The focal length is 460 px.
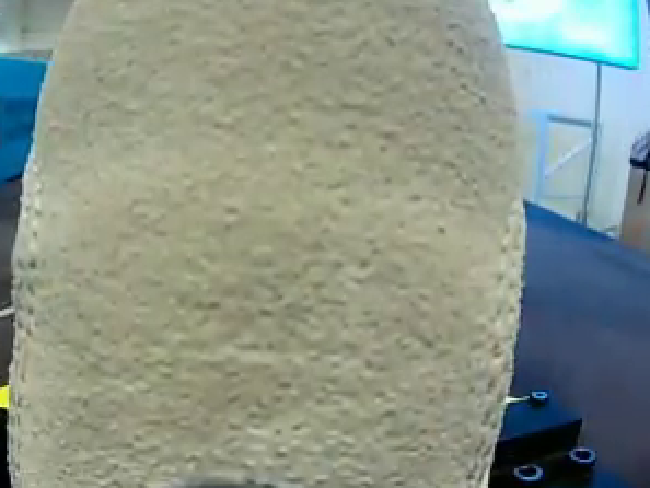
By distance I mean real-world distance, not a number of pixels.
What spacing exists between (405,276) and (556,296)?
26.6cm

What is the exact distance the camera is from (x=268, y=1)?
0.043 meters

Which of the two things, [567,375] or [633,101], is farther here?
[633,101]

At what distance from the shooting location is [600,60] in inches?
65.49

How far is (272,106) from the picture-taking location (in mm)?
43

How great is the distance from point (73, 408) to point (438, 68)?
0.173 feet

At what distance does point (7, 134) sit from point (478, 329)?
0.517m

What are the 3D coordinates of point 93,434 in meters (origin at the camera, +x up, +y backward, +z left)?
(-0.021, -0.041, 0.023)

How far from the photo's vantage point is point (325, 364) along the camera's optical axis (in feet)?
0.143

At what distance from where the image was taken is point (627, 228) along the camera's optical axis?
2.499 metres

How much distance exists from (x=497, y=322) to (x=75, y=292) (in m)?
0.045

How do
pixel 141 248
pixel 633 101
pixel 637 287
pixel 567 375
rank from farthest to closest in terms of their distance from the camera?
1. pixel 633 101
2. pixel 637 287
3. pixel 567 375
4. pixel 141 248

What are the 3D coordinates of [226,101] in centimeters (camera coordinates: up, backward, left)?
(1.4, -4.2, 0.9)

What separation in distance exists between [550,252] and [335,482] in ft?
1.209

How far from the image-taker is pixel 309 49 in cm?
4.3

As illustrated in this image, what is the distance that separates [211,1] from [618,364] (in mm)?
231

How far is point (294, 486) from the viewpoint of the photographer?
0.043 m

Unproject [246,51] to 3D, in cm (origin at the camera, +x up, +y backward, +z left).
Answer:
(1.9, -4.2, 0.7)

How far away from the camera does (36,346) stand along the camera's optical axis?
4.2cm

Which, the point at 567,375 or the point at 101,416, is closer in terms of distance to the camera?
the point at 101,416

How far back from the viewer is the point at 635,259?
356 mm

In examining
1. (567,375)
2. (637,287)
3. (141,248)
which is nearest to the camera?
(141,248)

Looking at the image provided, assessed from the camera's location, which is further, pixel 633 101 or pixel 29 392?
pixel 633 101
